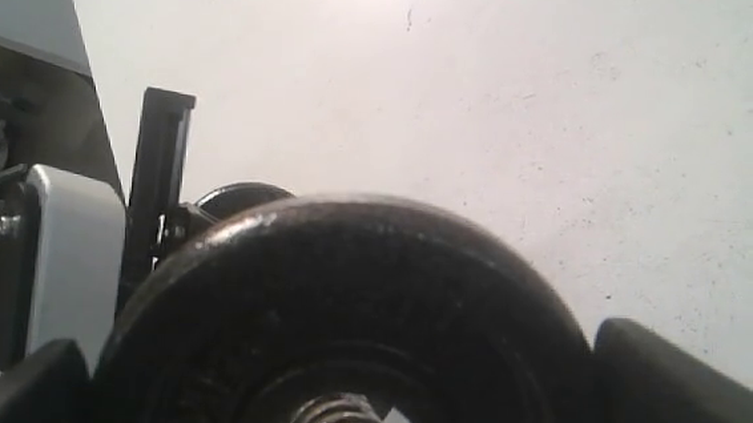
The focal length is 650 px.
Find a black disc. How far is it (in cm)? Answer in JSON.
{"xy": [387, 303], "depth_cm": 9.8}
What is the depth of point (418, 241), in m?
0.096
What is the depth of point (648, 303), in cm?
28.4
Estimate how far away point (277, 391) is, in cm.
10.2
